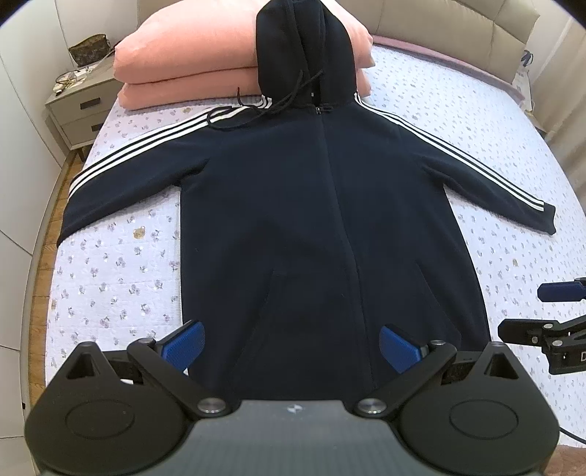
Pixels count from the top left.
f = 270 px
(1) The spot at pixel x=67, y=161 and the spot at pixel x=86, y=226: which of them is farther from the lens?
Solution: The spot at pixel x=67, y=161
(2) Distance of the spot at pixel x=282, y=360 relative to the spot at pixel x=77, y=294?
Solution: 313mm
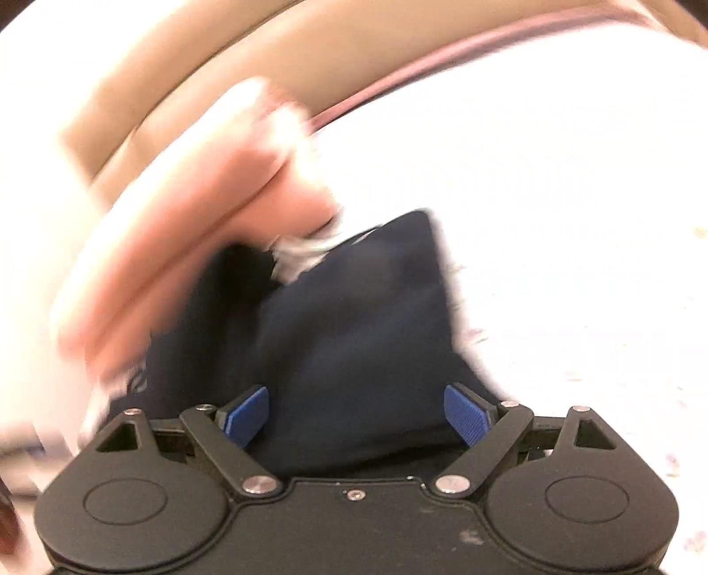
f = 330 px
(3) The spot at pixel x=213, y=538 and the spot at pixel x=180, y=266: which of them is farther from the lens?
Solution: The spot at pixel x=180, y=266
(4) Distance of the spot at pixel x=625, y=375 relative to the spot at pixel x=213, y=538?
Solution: 211mm
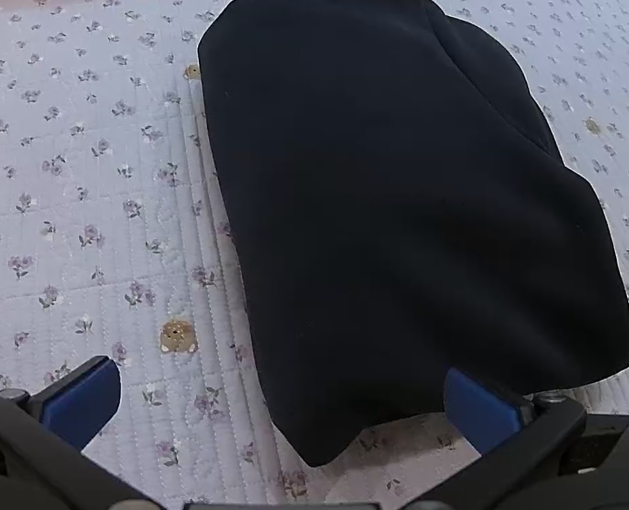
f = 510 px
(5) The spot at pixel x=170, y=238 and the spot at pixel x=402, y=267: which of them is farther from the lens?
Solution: The spot at pixel x=170, y=238
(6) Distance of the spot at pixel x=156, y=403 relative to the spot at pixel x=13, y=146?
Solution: 243mm
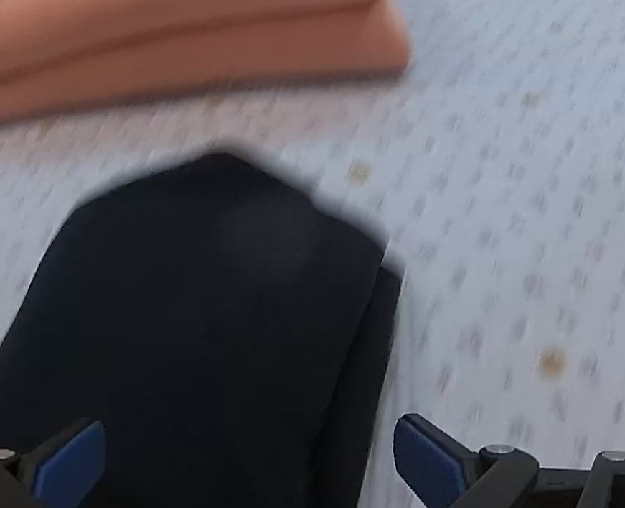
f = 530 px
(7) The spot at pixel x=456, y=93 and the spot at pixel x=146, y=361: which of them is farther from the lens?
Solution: The spot at pixel x=456, y=93
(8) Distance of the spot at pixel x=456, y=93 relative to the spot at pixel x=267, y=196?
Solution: 290mm
